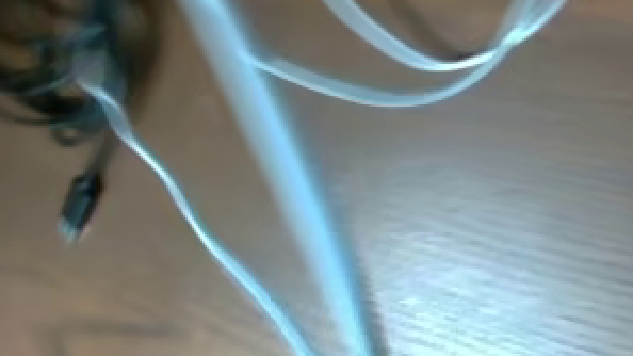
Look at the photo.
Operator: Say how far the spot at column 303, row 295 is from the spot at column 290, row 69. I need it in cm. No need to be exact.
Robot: 11 centimeters
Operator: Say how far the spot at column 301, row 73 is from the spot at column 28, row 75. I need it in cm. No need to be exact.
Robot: 17 centimeters
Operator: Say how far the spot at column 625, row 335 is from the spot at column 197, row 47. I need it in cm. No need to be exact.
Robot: 23 centimeters
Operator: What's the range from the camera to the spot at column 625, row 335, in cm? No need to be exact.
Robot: 26 centimeters
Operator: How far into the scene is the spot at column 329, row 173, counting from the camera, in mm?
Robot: 312 millimeters
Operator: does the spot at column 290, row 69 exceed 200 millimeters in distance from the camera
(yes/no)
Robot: yes
